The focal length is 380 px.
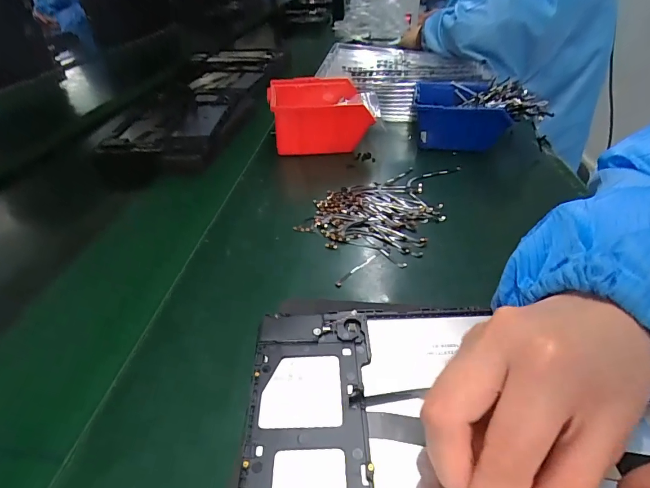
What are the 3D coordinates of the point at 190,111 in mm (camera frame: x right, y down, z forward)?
(-199, -196, 566)

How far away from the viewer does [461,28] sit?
0.638m

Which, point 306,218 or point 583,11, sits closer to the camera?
point 306,218

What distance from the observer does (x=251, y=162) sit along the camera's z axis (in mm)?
516

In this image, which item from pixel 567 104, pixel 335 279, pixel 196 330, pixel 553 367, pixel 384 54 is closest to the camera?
pixel 553 367

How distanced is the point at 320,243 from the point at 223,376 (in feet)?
0.492

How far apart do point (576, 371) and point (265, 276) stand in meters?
0.242

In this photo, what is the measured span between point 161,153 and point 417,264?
0.350m

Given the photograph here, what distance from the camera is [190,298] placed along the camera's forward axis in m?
0.306

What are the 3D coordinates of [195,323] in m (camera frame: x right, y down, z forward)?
(-0.098, 0.060, 0.289)

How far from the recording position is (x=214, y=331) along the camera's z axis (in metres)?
0.286

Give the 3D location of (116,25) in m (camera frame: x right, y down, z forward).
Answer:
(-0.639, -0.670, 1.172)

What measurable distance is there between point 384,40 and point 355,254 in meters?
0.908

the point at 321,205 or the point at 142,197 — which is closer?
the point at 321,205

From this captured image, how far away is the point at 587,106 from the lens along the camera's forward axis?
32.91 inches

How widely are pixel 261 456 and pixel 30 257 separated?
0.762 metres

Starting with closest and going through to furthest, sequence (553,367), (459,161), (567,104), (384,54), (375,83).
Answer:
(553,367)
(459,161)
(375,83)
(384,54)
(567,104)

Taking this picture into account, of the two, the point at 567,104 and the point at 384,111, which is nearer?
the point at 384,111

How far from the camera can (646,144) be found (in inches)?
11.81

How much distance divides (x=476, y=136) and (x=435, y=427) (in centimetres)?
41.9

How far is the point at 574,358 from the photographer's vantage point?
0.138 m

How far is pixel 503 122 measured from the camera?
465mm

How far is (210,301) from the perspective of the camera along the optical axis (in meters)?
0.308
